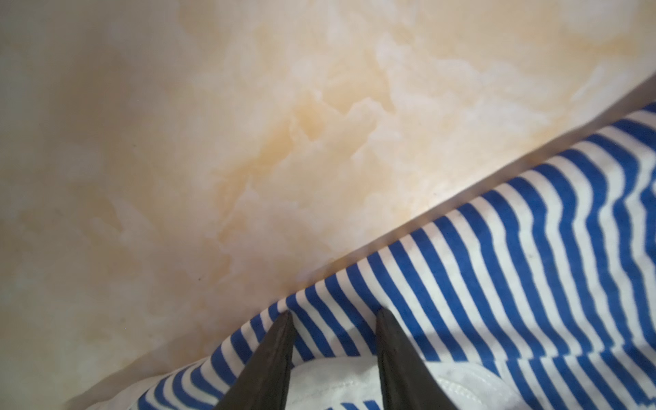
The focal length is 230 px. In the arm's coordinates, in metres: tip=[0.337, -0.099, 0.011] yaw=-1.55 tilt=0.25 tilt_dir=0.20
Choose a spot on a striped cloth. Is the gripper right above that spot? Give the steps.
Striped cloth: at (518, 288)
Going straight down, the gripper lands at: (327, 328)
Gap right in the image ~ 0.074 m
Gap up in the image ~ 0.019 m
Image right, in the arm's axes = (cos(yaw), sin(yaw)) = (cos(-1.55), sin(-1.55)) = (0.021, -1.000)
Image up, in the arm's axes = (-sin(yaw), cos(yaw)) = (1.000, 0.021)
Move = gap right * image right + gap up * image up = 0.074 * (0.021, -1.000) + 0.019 * (1.000, 0.021) = (0.021, -0.074) m
New position = tip + move = (0.337, -0.099) + (0.021, -0.074) = (0.358, -0.173) m
Distance to move = sqrt(0.021**2 + (-0.074)**2) = 0.077 m
Lined up (within 0.02 m)? 0.077 >= 0.02, so no
